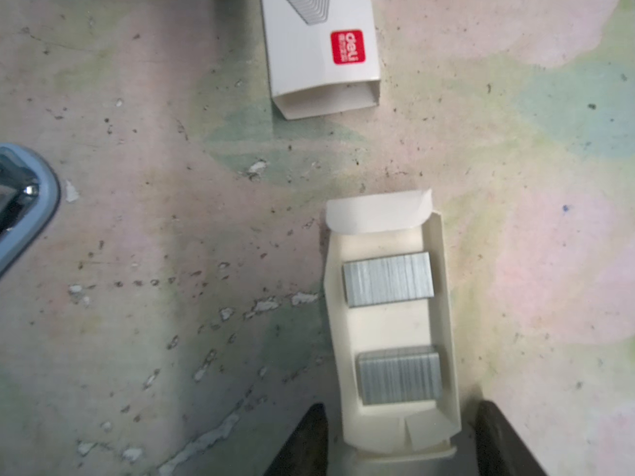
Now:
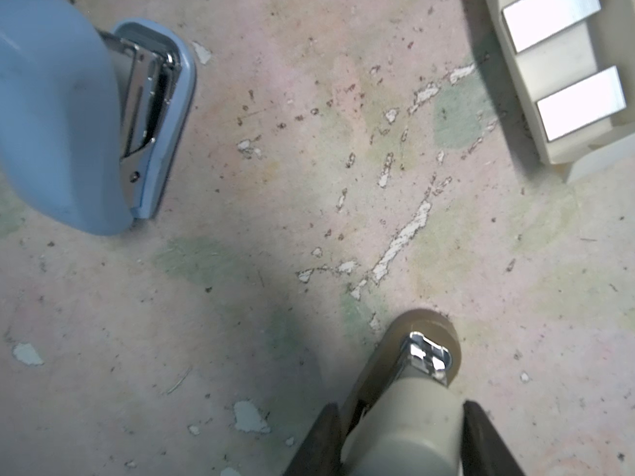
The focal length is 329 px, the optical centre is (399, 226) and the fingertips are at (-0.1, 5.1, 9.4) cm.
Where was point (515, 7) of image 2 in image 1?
[356, 265]
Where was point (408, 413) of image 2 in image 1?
out of view
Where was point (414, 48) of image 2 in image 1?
[266, 259]
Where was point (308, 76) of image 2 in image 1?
[160, 248]
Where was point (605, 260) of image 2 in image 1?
out of view
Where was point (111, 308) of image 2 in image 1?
out of view
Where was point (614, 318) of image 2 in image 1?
out of view
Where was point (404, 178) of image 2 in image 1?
[220, 380]
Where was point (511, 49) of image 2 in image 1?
[342, 301]
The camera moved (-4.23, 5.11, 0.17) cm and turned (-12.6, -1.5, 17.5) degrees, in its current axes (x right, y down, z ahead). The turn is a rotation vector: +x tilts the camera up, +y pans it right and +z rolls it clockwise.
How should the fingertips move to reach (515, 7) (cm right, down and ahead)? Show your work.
Same point in image 1: (356, 265)
Lens distortion: small, but non-square pixels can throw off triangulation
Depth ≈ 9.4 cm
Right of the camera ≈ 3.3 cm
Down from the camera ≈ -5.9 cm
Offset = (right, down, depth) - fingertips = (3.3, -5.9, 9.4) - (-0.1, 5.1, 9.4) = (3.4, -11.0, 0.0) cm
Is that point where the fingertips would close? no
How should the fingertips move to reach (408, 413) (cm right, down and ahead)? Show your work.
Same point in image 1: out of view, so can't triangulate
Depth ≈ 7.6 cm
Right of the camera ≈ 0.2 cm
Down from the camera ≈ 4.0 cm
Offset = (right, down, depth) - fingertips = (0.2, 4.0, 7.6) - (-0.1, 5.1, 9.4) = (0.3, -1.1, -1.8) cm
Is that point where the fingertips would close? maybe
